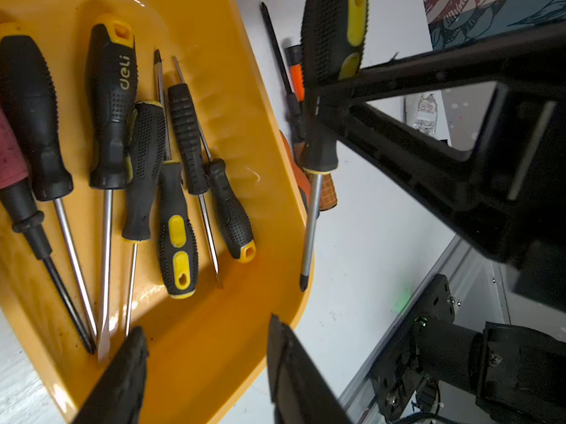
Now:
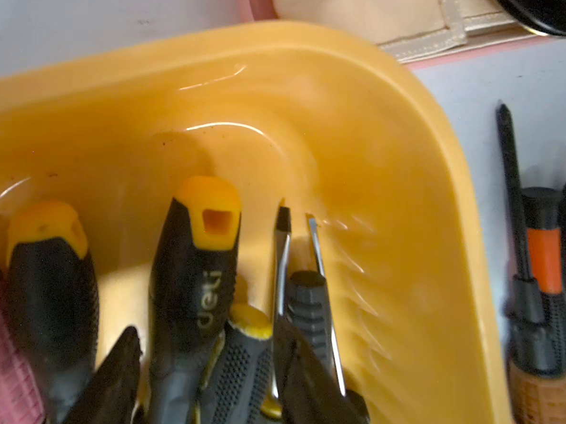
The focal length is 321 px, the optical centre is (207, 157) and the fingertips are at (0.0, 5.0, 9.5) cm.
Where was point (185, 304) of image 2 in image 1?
[111, 72]
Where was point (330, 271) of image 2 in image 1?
[190, 87]
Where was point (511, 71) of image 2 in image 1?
out of view
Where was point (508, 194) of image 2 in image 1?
[274, 51]
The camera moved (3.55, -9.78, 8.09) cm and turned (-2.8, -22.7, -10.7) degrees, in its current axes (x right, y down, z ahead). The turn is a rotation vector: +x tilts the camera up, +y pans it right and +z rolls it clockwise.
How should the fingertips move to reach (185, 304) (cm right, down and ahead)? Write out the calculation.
Match in image 1: (111, 72)
Lens distortion: small
Corrected for the turn = (111, 72) rotated by (2.8, 22.7, 10.7) degrees = (258, 53)
Disparity in y = 53 − 304 = -251 px
Pixels from centre = 53 − 157 = -104 px
Depth = (focal length × move down − pixels from centre × move ahead) ÷ disparity = (321 × (-9.78) − (-104) × 8.09) ÷ (-251) = (-3139.38 − (-841.36)) ÷ (-251) = -2298.02 ÷ (-251) = 9.2 cm
Right of the camera ≈ -0.6 cm
Down from the camera ≈ 3.9 cm
From the fingertips = (right, down, depth) − fingertips = (-0.6, 3.9, 9.2) − (0.0, 5.0, 9.5) = (-0.6, -1.1, -0.3) cm
Between the fingers? maybe
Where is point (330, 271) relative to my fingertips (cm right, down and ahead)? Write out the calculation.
Match in image 1: (190, 87)
Lens distortion: small
Corrected for the turn = (190, 87) rotated by (2.8, 22.7, 10.7) degrees = (338, 75)
Disparity in y = 75 − 271 = -196 px
Pixels from centre = 75 − 157 = -82 px
Depth = (focal length × move down − pixels from centre × move ahead) ÷ disparity = (321 × (-9.78) − (-82) × 8.09) ÷ (-196) = (-3139.38 − (-663.38)) ÷ (-196) = -2476 ÷ (-196) = 12.6 cm
Right of the camera ≈ 4.9 cm
Down from the camera ≈ 4.2 cm
From the fingertips = (right, down, depth) − fingertips = (4.9, 4.2, 12.6) − (0.0, 5.0, 9.5) = (4.9, -0.8, 3.1) cm
Between the fingers? no
